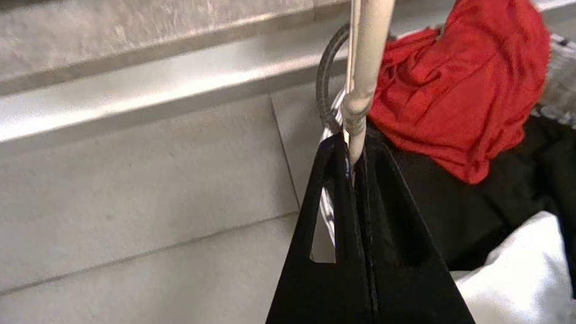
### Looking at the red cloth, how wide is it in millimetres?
Looks like 201 mm.

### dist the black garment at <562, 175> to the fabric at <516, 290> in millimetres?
About 144 mm apart.

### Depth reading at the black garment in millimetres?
Around 424 mm.

